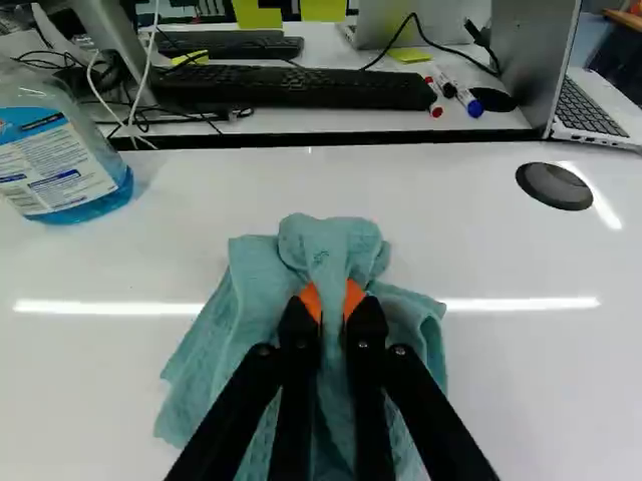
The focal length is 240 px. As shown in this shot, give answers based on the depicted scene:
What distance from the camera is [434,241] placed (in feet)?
0.806

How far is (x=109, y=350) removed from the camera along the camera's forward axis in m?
0.181

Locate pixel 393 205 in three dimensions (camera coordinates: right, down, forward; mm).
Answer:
(73, -50, 274)

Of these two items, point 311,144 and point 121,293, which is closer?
point 121,293

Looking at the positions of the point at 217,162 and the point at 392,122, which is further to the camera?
the point at 392,122

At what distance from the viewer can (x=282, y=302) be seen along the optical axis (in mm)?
167

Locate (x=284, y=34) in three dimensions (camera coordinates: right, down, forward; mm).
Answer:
(-118, -556, 611)

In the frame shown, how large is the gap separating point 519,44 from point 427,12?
0.799 ft

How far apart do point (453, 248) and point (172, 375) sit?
260mm

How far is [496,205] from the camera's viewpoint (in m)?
0.275

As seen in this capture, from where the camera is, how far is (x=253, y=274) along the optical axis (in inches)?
6.94

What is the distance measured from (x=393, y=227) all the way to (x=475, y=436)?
7.06 inches

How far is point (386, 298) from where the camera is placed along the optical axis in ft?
0.586

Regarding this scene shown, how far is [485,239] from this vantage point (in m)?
0.247

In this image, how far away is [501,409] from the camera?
0.162m

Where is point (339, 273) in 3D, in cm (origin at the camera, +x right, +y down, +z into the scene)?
(0.6, 1.4, 14.5)

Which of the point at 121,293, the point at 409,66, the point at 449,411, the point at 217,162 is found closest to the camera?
the point at 449,411

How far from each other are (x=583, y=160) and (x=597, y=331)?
0.269m

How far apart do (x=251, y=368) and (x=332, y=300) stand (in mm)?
52

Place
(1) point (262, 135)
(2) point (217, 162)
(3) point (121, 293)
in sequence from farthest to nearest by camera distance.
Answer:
(1) point (262, 135) > (2) point (217, 162) > (3) point (121, 293)

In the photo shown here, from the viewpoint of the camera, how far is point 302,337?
120 mm

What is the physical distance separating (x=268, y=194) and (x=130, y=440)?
0.236m

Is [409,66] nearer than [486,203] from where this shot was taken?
No
